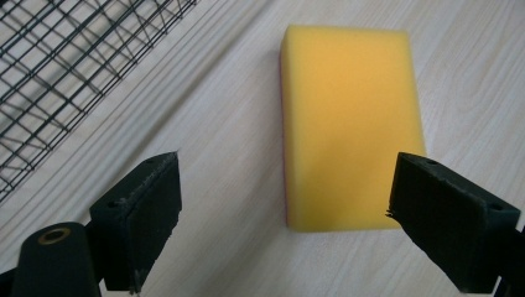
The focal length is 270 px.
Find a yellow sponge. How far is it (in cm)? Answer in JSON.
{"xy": [351, 109], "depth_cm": 13.8}
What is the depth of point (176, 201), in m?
0.093
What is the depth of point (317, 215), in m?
0.128
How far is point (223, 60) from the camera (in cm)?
16.8
